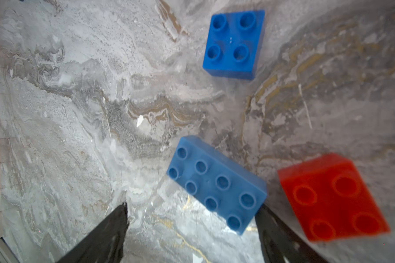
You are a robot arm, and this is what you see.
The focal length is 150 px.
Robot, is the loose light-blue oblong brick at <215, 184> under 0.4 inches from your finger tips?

no

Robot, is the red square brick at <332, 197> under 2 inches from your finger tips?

no

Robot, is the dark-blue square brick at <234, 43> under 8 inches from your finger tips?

yes

